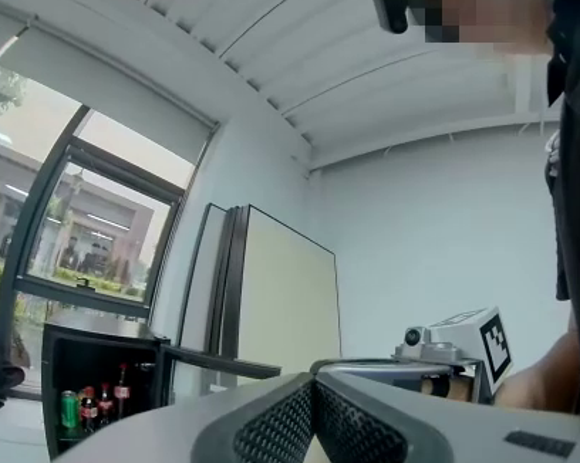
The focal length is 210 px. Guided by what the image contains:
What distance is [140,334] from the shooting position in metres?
0.617

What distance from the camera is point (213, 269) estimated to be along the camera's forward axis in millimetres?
1289

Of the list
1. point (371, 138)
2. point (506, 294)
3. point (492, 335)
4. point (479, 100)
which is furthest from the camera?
point (371, 138)

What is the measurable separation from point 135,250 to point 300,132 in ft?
5.977

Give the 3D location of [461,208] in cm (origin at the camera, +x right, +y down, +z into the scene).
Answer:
(124.5, -22.2, 132.4)

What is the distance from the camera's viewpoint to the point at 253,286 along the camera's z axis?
42.47 inches

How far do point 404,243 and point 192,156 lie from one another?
176.2 cm

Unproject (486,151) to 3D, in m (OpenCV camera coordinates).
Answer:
(1.557, -0.736, 1.338)

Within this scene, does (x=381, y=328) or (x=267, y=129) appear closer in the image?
(x=381, y=328)

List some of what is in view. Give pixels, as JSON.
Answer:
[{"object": "soda bottle", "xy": [121, 391]}]

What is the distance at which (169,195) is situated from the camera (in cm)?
152.8

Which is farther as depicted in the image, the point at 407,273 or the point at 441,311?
the point at 407,273

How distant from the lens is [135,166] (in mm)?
1374

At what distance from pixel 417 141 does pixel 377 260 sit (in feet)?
3.958

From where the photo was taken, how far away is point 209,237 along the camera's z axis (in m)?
1.330

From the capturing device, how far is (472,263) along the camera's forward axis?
1.136 meters

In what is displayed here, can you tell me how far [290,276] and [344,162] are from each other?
1.459 m

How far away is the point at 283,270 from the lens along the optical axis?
1.285m
